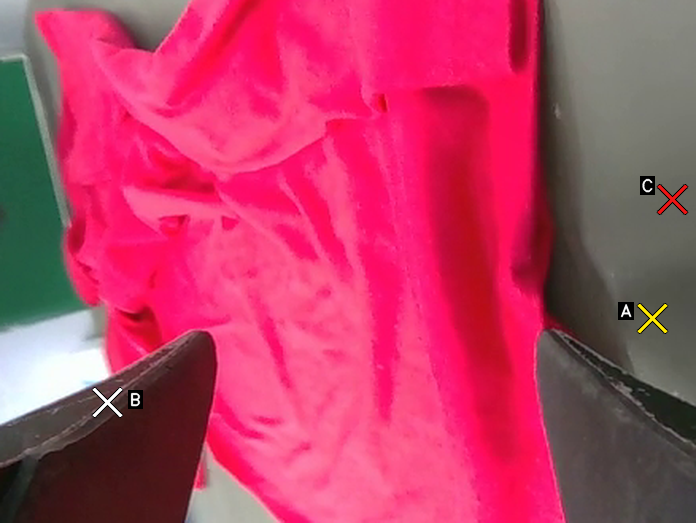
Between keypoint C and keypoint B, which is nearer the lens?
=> keypoint B
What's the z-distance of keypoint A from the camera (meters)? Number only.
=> 0.136
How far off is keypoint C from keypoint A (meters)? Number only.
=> 0.028
